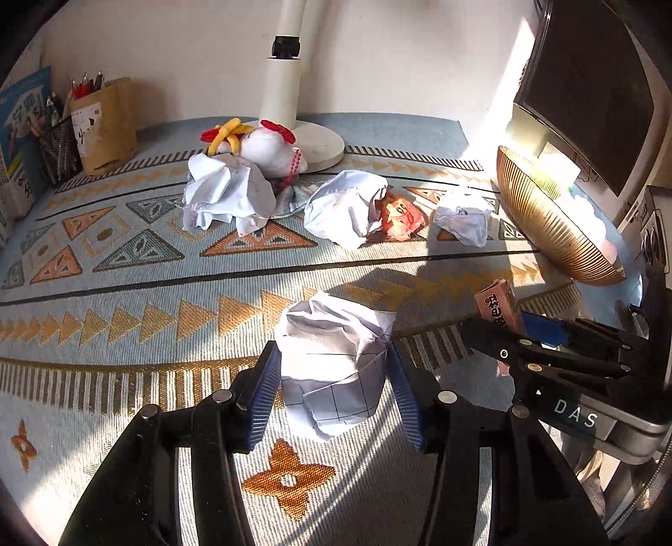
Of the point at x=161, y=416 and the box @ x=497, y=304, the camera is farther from the box @ x=497, y=304.
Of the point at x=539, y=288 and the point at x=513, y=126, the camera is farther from the point at x=513, y=126.
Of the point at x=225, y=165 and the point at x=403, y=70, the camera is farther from the point at x=403, y=70.
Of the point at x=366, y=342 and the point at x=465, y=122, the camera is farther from the point at x=465, y=122.
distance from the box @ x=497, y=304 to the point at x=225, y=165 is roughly 186 mm
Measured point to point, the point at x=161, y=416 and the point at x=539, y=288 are 316 mm apart.
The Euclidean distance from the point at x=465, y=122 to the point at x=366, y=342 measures 504 mm.
